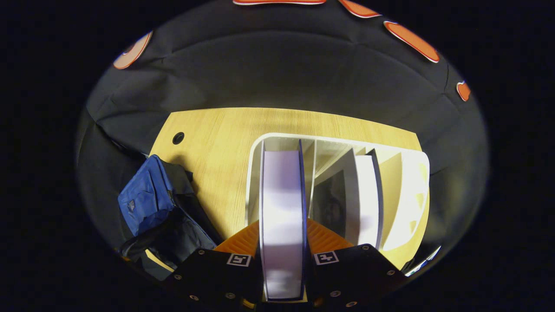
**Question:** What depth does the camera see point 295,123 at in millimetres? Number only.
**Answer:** 398

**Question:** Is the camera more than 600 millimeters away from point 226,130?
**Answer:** No.

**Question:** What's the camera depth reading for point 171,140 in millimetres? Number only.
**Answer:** 380

